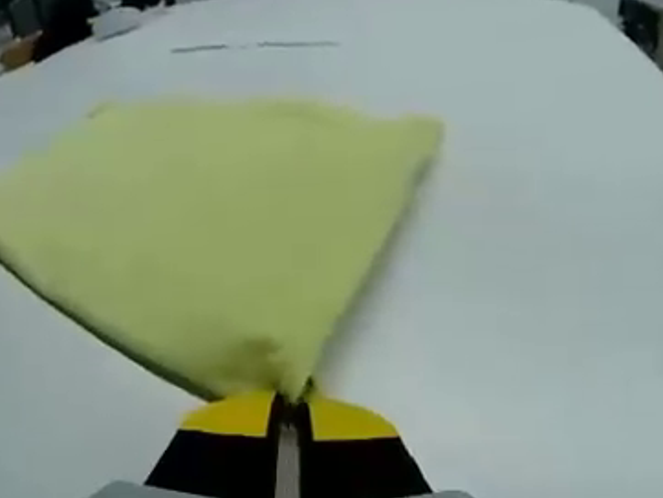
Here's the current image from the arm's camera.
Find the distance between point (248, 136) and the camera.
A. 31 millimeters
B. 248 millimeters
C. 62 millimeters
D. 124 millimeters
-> B
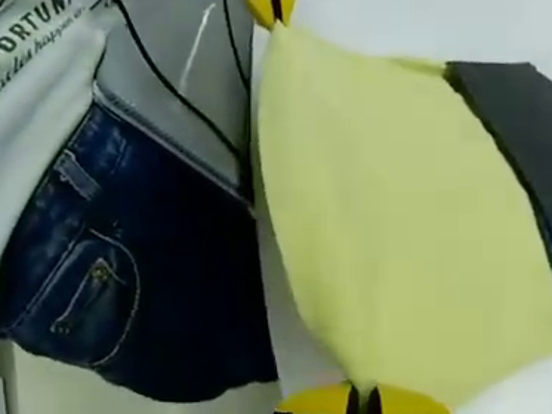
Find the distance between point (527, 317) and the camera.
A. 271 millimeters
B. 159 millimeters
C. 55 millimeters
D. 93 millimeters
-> B
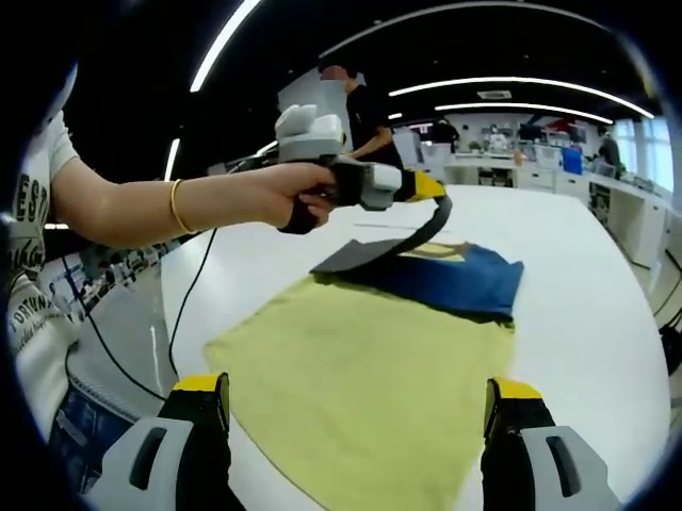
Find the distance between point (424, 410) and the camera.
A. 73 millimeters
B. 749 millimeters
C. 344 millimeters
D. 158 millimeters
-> D
